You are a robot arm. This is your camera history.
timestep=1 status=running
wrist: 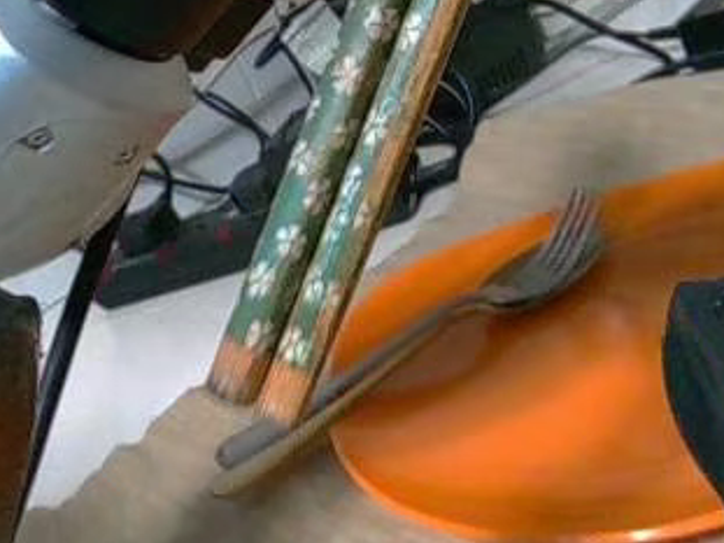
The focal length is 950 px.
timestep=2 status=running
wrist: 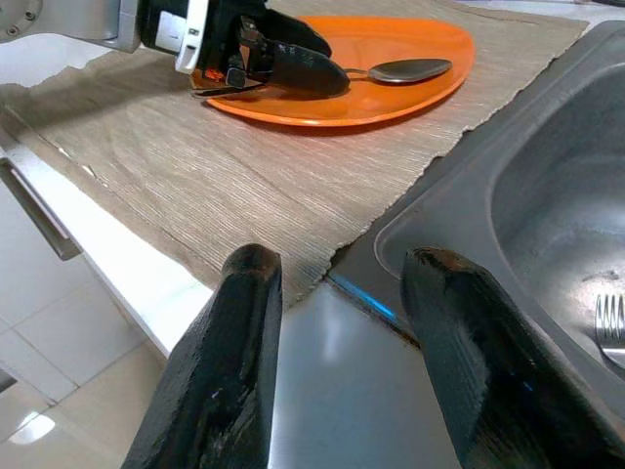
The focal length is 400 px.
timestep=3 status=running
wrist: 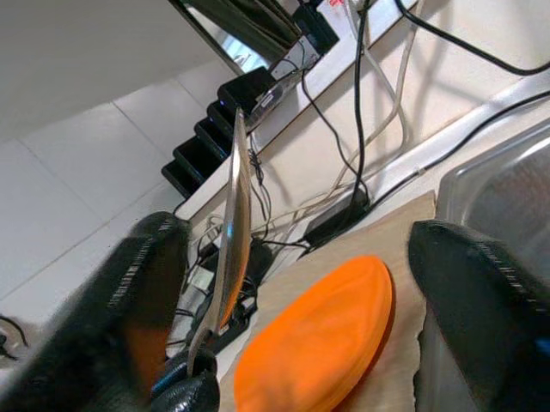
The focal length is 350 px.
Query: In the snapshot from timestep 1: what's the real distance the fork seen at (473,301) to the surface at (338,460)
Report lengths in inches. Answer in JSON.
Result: {"estimate_in": 3.7}
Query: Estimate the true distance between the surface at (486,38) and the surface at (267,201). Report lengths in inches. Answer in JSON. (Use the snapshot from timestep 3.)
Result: {"estimate_in": 19.0}
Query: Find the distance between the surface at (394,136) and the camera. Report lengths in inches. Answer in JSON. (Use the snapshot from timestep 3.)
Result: {"estimate_in": 21.9}
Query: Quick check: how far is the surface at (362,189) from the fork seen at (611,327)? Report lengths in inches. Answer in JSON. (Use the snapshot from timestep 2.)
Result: {"estimate_in": 11.7}
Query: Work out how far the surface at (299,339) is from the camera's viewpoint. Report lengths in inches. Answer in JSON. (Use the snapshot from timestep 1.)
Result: {"estimate_in": 4.2}
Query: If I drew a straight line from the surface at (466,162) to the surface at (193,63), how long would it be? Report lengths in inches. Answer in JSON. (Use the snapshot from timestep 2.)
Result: {"estimate_in": 7.0}
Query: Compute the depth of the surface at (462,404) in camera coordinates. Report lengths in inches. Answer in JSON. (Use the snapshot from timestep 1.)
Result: {"estimate_in": 13.4}
